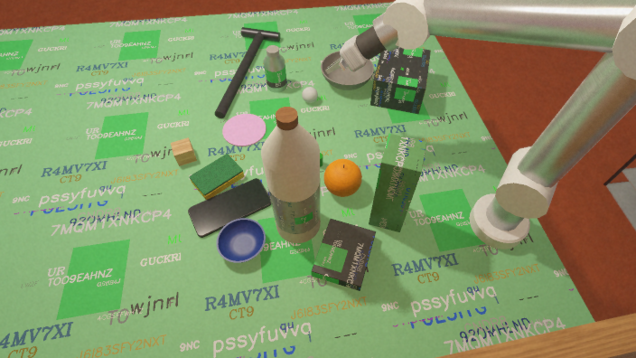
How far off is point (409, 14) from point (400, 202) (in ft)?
1.030

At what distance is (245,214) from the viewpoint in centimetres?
77.3

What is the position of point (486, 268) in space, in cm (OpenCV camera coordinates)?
(31.9, 17.0, 70.8)

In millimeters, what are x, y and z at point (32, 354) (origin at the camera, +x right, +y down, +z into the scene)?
(-450, 276, 648)

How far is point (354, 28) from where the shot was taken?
3.739 ft

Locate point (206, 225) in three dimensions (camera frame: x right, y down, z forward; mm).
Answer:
(-216, 89, 761)

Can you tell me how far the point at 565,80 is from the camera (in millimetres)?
2357

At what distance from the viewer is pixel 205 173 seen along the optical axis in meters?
0.810

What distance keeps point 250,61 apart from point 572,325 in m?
0.928

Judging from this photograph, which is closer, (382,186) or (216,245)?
(382,186)

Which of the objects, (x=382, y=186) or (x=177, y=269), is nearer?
(x=382, y=186)

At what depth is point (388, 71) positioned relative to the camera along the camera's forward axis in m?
0.897

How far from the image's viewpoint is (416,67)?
90.6 cm

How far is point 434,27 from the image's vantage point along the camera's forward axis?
58.2 centimetres

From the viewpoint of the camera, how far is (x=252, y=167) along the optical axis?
848mm

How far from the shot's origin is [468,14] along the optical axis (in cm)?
52.2

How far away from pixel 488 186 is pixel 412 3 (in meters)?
0.436

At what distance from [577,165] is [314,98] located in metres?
1.757

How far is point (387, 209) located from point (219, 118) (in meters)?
0.477

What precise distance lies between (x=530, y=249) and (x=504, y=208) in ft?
0.499
